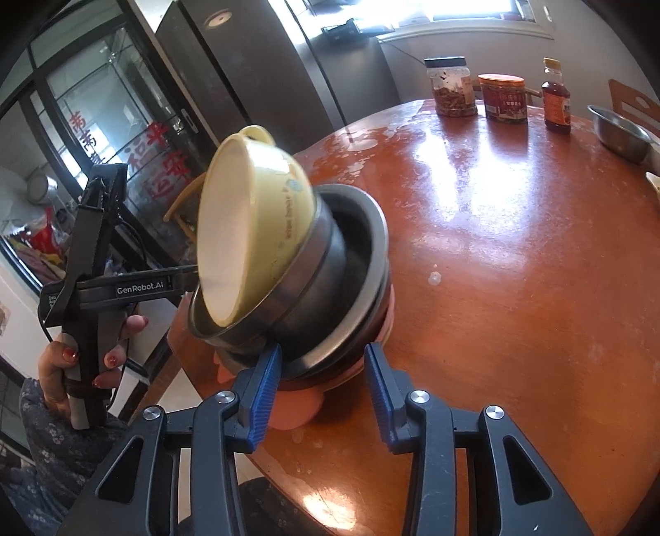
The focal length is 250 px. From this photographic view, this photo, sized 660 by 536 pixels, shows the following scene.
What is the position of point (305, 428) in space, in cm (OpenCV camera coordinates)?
(-1.4, 10.0, 15.4)

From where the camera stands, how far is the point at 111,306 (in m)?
0.121

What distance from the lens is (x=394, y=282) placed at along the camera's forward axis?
0.672 ft

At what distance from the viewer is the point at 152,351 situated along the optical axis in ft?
5.039

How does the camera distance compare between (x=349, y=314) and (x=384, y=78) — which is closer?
(x=349, y=314)

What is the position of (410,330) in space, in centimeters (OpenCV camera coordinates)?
(6.1, 3.4, 17.3)

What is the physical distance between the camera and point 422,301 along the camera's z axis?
183mm

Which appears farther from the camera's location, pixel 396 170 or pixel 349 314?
pixel 396 170

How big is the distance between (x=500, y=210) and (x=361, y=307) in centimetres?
20.5

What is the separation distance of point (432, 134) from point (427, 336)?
388 mm

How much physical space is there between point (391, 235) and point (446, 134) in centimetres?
28.2

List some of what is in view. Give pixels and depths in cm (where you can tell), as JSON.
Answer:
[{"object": "steel bowls", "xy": [330, 264], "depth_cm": 12.5}, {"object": "sauce bottle", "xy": [557, 97]}, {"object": "steel basin", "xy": [618, 130]}]

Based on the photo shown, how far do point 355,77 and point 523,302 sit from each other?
111.0cm

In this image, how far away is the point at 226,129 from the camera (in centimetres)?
119.0

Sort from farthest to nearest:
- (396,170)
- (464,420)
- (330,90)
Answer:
(330,90)
(396,170)
(464,420)

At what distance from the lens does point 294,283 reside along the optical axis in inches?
4.42

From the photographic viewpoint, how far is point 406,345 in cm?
16.7

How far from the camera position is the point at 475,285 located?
172 millimetres
